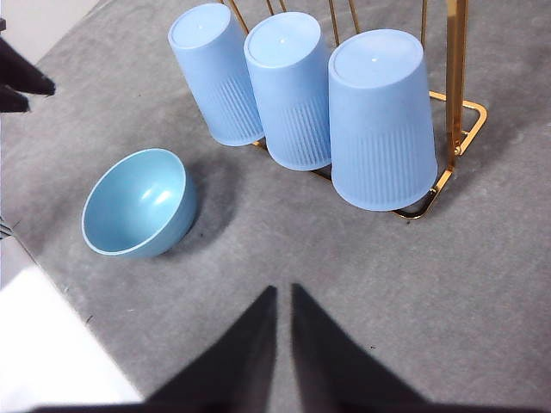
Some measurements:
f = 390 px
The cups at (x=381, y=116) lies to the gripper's right.
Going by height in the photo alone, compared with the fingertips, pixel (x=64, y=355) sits lower.
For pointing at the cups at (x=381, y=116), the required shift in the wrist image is up.
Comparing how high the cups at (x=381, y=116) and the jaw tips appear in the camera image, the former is higher.
